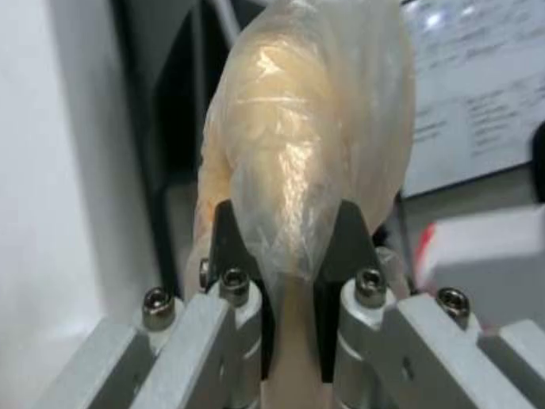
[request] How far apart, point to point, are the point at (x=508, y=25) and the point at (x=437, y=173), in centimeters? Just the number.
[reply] 73.1
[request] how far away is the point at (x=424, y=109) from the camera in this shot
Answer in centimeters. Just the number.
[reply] 233.5
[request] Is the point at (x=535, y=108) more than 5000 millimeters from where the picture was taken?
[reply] No.
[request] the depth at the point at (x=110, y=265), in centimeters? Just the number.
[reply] 83.9
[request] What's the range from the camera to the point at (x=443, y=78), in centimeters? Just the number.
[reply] 229.1
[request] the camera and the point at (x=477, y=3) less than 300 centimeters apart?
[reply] Yes.
